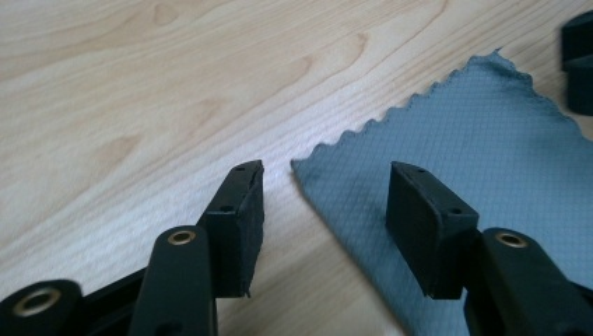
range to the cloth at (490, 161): 13.0 cm
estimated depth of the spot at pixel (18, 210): 10.2 cm
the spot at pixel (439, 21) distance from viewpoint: 16.5 cm
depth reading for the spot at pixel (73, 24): 13.7 cm
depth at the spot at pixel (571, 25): 13.0 cm
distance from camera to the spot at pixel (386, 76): 14.4 cm
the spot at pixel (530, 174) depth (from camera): 12.9 cm
